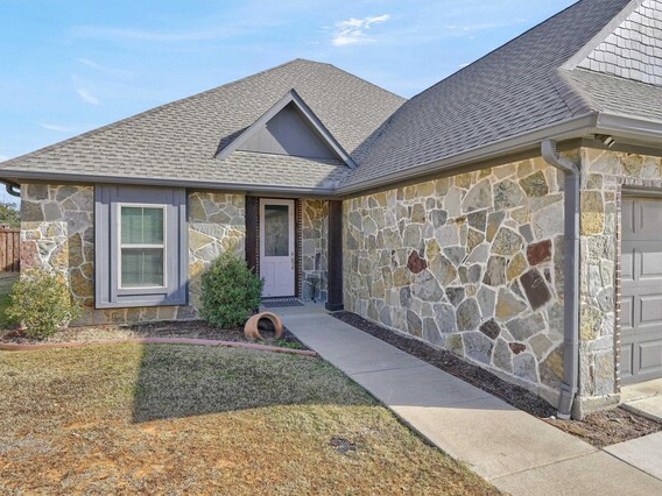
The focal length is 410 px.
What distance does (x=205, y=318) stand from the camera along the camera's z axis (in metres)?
7.81

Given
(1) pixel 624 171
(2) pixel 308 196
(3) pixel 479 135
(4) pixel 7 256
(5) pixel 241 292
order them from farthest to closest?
(4) pixel 7 256 → (2) pixel 308 196 → (5) pixel 241 292 → (3) pixel 479 135 → (1) pixel 624 171

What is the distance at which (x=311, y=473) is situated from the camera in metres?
3.06

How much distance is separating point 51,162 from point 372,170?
19.2 feet

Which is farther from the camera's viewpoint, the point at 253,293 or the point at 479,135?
the point at 253,293

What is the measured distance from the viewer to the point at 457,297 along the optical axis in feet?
19.4

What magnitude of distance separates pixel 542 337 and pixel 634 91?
3590 millimetres

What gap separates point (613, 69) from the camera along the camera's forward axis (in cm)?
581

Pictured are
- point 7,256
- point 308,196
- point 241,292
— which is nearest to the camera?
point 241,292

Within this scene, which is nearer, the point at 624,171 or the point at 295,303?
the point at 624,171

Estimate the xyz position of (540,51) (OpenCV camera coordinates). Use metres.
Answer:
(3.65, -3.43, 7.13)

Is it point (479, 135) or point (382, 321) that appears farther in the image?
point (382, 321)

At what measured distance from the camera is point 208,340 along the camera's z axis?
6653 millimetres

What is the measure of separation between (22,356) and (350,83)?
11468 mm

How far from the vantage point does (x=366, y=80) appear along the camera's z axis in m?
14.0

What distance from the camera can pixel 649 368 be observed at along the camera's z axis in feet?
16.2

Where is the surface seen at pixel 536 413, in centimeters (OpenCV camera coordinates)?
(212, 171, 422)

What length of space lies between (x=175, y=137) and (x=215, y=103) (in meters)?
2.12

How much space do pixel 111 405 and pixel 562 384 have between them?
15.3 feet

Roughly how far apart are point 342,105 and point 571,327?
9.64m

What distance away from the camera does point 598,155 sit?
13.9 ft

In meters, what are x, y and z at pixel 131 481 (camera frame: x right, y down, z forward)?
(-1.44, 1.68, 2.92)

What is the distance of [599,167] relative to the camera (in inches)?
167
